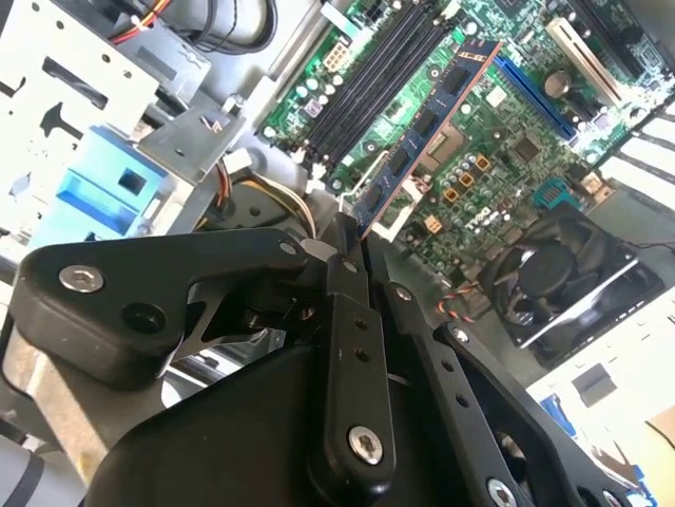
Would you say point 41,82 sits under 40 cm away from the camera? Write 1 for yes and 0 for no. 1
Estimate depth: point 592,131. 34.9 cm.
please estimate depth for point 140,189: 20.5 cm.
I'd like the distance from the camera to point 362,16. 30.1 cm.
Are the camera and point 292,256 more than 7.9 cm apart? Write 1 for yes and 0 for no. 1
